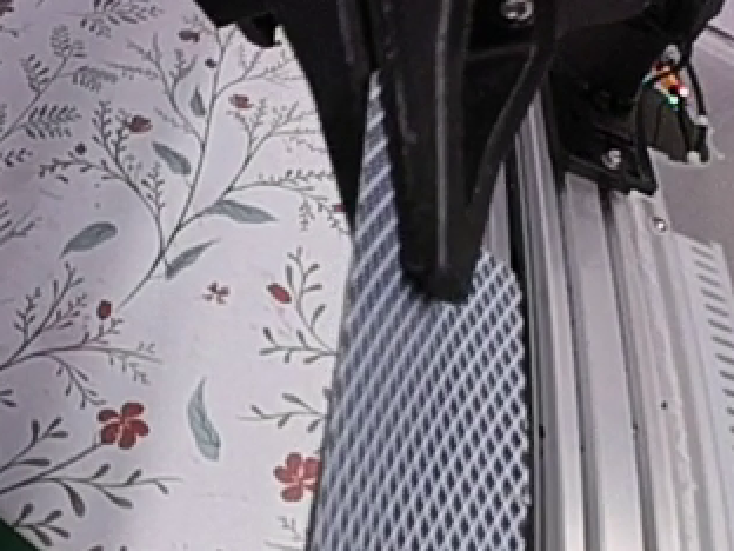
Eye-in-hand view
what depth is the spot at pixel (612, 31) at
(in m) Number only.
0.459

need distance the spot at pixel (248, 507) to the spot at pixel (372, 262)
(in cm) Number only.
17.0

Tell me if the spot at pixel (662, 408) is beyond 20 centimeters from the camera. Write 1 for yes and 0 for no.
1

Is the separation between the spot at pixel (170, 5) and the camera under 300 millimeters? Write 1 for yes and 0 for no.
0

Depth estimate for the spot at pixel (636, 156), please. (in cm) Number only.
46.4

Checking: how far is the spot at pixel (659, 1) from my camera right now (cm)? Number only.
42.3

